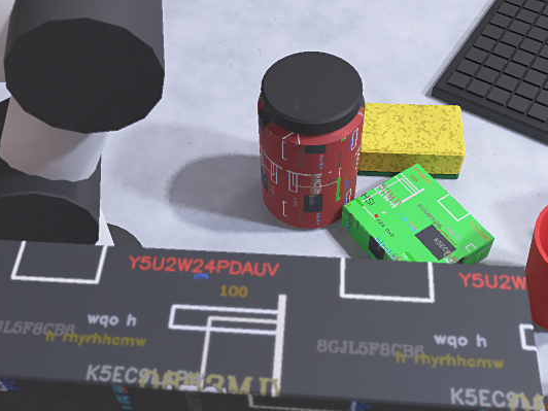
The 3D distance between pixel column 490, row 294 and the box near column 415, row 223 comes to 32.3 cm.
The camera sees pixel column 416, row 136 at a depth of 60.8 cm.
The sponge near column 411, row 140 sits 60.6 cm from the camera.
From the viewpoint of this photo, the box near column 415, row 223 is 56.5 cm away.
From the look of it, the jar near column 310, row 137 is 50.6 cm from the camera.
Seen from the camera, pixel column 261, row 262 lies at a depth of 25.4 cm.
For pixel column 332, row 150 versus pixel column 95, row 330, closer to the camera is pixel column 95, row 330.
In the comparison between pixel column 546, row 263 and pixel column 490, row 294, the closer to the camera is pixel column 490, row 294.
